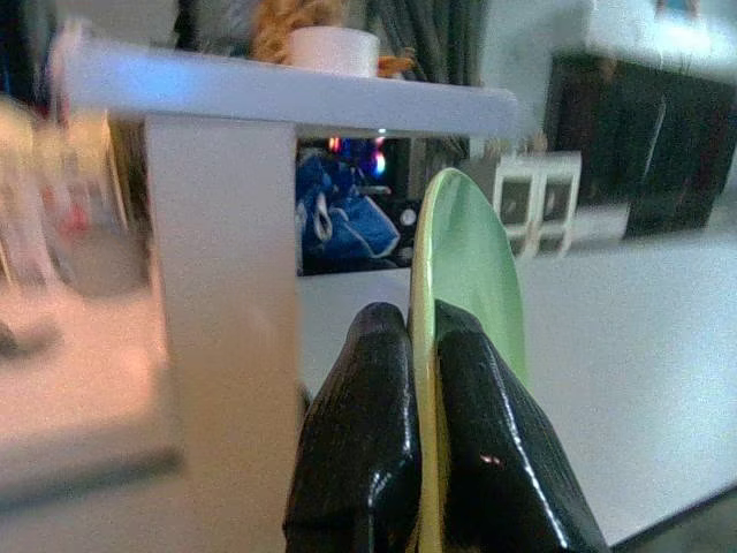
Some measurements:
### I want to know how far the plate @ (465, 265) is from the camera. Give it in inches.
7.4 inches from the camera.

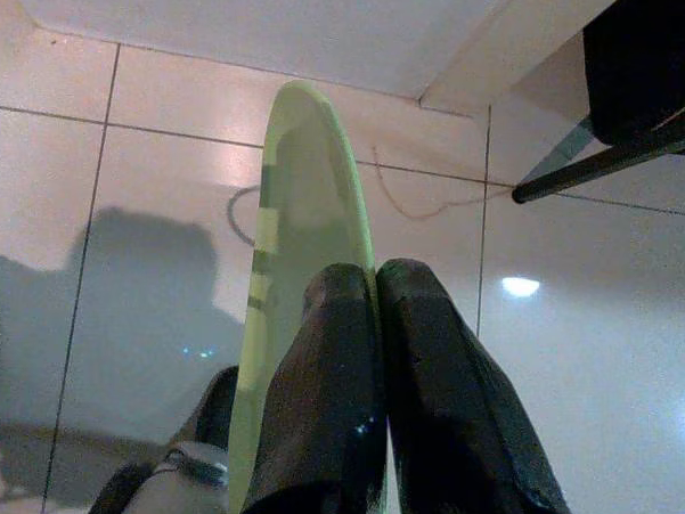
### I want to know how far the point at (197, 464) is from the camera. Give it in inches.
12.4 inches from the camera.

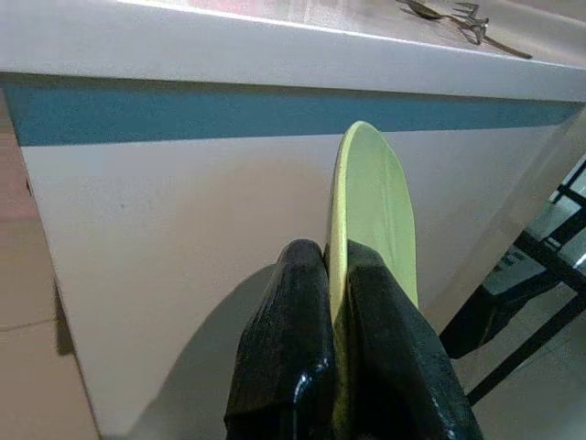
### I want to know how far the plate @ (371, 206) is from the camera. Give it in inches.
7.9 inches from the camera.

